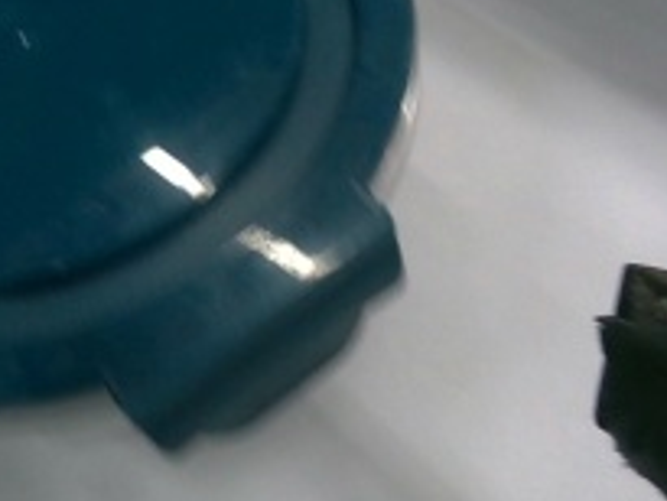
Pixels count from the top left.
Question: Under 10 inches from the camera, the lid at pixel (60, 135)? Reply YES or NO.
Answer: YES

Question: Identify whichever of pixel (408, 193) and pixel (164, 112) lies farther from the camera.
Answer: pixel (408, 193)

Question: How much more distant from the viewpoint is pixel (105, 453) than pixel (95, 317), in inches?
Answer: 2.3 inches

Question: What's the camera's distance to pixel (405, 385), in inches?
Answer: 6.7 inches

